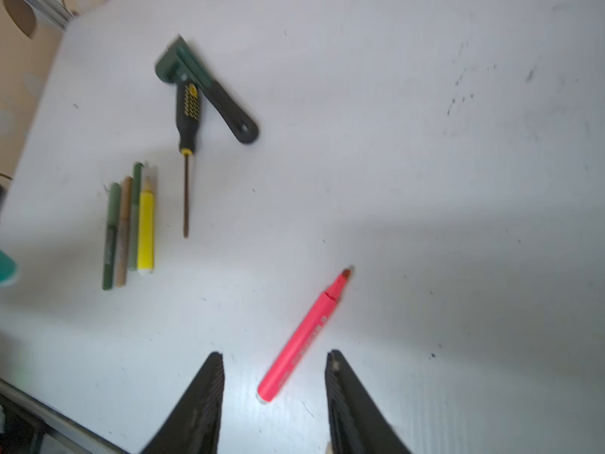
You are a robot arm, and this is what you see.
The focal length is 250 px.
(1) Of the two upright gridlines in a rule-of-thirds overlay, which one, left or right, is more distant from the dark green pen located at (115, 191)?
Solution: right
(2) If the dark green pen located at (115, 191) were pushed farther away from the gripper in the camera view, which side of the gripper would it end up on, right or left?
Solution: left
